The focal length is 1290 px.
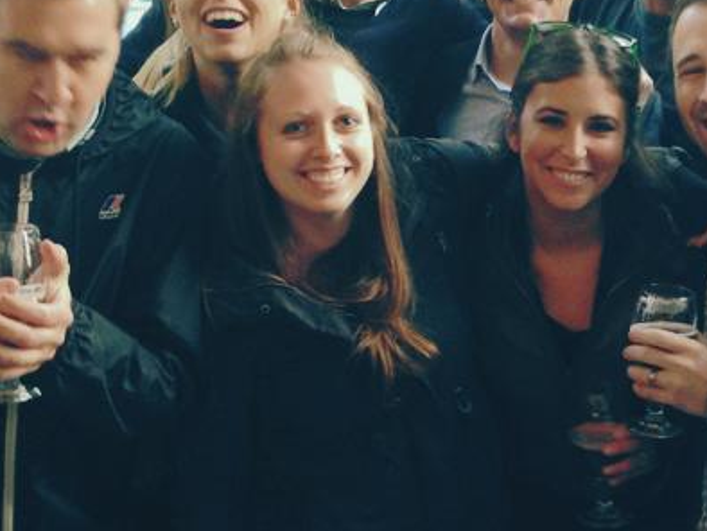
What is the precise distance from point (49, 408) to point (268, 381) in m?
0.44

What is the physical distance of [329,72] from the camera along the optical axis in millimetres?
2806

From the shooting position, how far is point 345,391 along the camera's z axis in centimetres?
274

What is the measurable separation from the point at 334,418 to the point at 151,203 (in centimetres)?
58

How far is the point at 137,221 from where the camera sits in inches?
106

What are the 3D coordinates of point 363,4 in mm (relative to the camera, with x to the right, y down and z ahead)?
(29, -781, 3855)

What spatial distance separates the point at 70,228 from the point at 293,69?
1.88ft

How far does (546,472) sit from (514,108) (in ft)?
2.71

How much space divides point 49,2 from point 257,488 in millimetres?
1057

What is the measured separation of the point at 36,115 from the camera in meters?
2.54

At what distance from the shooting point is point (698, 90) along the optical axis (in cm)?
264

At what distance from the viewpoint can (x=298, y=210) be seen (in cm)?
287

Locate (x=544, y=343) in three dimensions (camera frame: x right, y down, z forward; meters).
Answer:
(0.41, 0.17, 2.78)

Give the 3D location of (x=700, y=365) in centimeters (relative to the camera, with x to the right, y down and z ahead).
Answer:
(67, 20, 245)

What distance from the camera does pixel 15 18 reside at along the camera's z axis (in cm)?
252

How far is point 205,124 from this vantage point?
3195 millimetres

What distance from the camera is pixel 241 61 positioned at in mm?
3235

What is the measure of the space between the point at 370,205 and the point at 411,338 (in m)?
0.32
